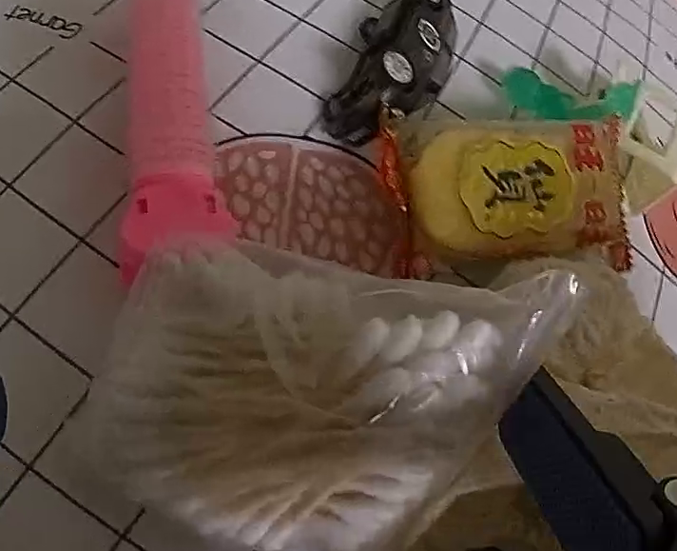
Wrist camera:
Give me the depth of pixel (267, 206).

about 7 inches

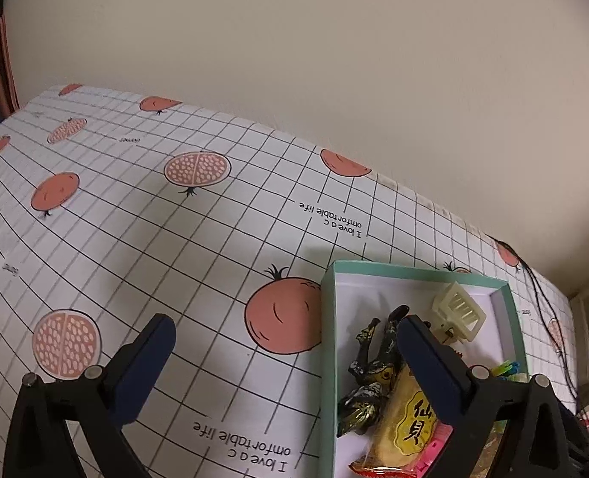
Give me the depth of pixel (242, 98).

about 13 inches

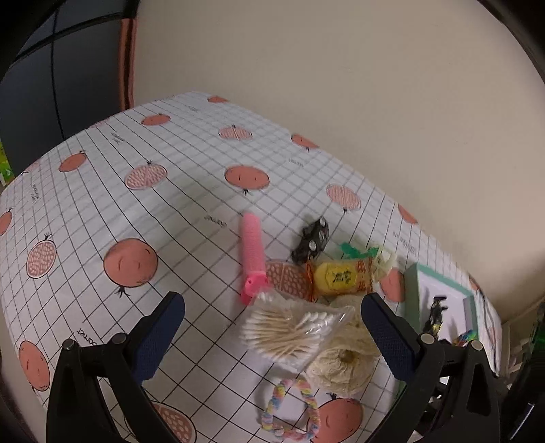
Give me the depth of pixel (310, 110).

about 18 inches

